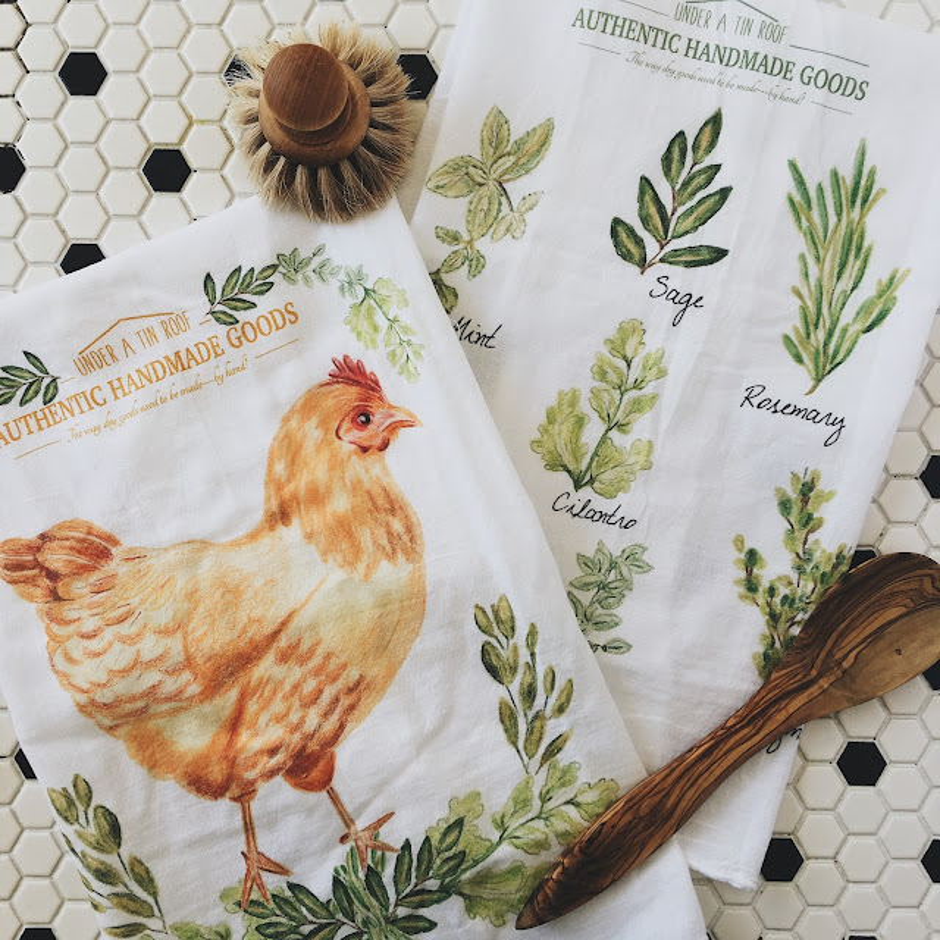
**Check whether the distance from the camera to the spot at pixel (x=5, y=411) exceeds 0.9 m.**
No.

